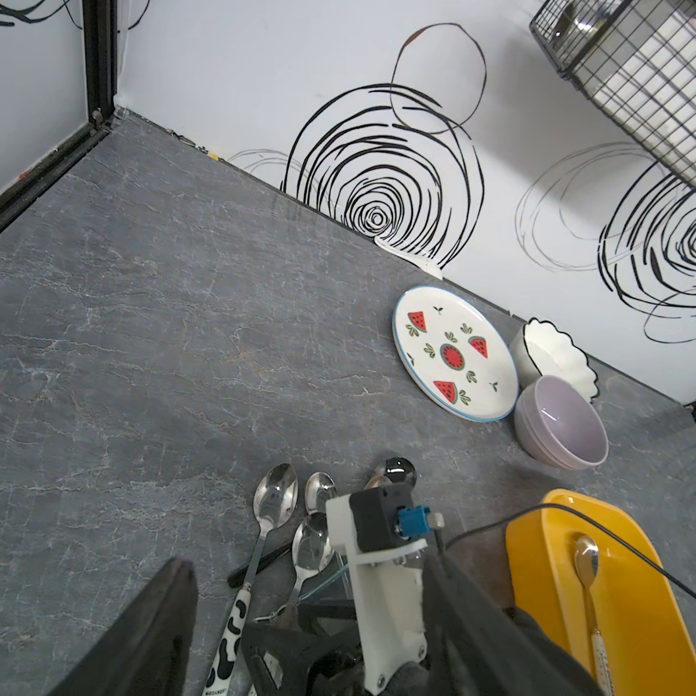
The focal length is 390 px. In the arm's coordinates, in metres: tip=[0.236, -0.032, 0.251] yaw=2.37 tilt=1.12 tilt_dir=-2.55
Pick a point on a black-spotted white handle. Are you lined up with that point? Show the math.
Black-spotted white handle: pixel (220, 673)
Going straight down, the gripper lands at: (172, 620)
Error right in the picture ≈ 0.038 m
Error up in the picture ≈ -0.030 m
Picture right, in the arm's axes = (cos(yaw), sin(yaw)) = (cos(2.37), sin(2.37)) = (-0.717, 0.697)
Picture up, in the arm's axes = (-sin(yaw), cos(yaw)) = (-0.697, -0.717)
Move = error right * picture right + error up * picture up = 0.038 * (-0.717, 0.697) + (-0.030) * (-0.697, -0.717) = (-0.006, 0.048) m
Target = tip + move = (0.236, -0.032) + (-0.006, 0.048) = (0.230, 0.016) m
Distance to move = sqrt((-0.006)^2 + 0.048^2) = 0.048 m
Lined up (within 0.02 m)? 0.048 >= 0.02, so no
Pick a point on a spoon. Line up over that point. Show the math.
Spoon: pixel (274, 496)
Going straight down, the gripper lands at: (172, 620)
Error right in the picture ≈ 0.074 m
Error up in the picture ≈ 0.090 m
Picture right, in the arm's axes = (cos(yaw), sin(yaw)) = (cos(2.37), sin(2.37)) = (-0.717, 0.697)
Picture up, in the arm's axes = (-sin(yaw), cos(yaw)) = (-0.697, -0.717)
Move = error right * picture right + error up * picture up = 0.074 * (-0.717, 0.697) + 0.090 * (-0.697, -0.717) = (-0.116, -0.013) m
Target = tip + move = (0.236, -0.032) + (-0.116, -0.013) = (0.120, -0.045) m
Distance to move = sqrt((-0.116)^2 + (-0.013)^2) = 0.117 m
Lined up to begin with (within 0.02 m)? 0.117 >= 0.02, so no
